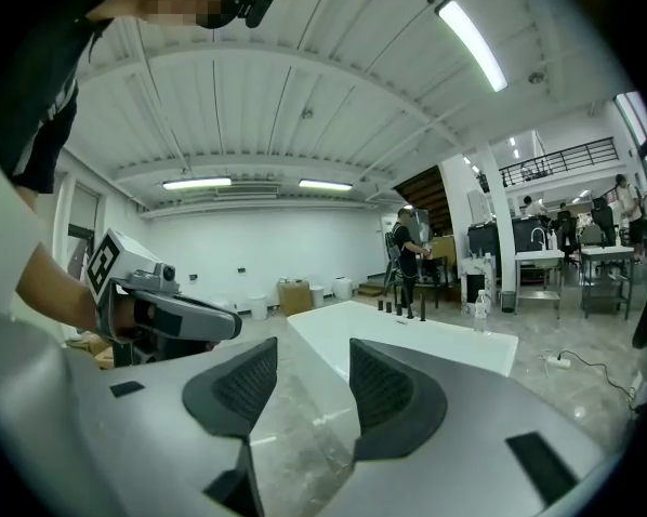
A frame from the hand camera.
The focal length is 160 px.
**Question:** Based on this photo, what's the distance between the surface at 266,314 and the surface at 223,249?
Options: 6.0ft | 2.7ft
**Answer:** 6.0ft

**Question:** What's the range from the camera to the surface at 223,249?
Options: 11.3ft | 5.7ft | 2.9ft | 1.4ft
**Answer:** 11.3ft

**Question:** Distance of the surface at 390,167 from the lens?
Options: 10.5ft | 15.8ft | 4.7ft | 7.0ft
**Answer:** 10.5ft

**Question:** I want the one farther from the camera, the surface at 368,264 or the surface at 373,302.
Options: the surface at 373,302 | the surface at 368,264
**Answer:** the surface at 368,264

